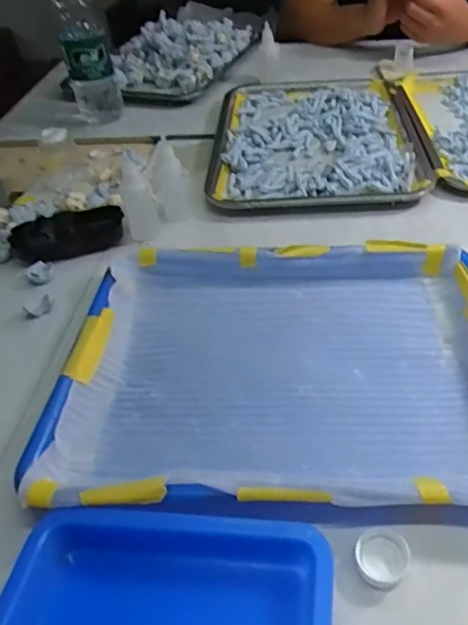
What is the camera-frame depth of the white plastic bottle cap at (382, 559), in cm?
29.5
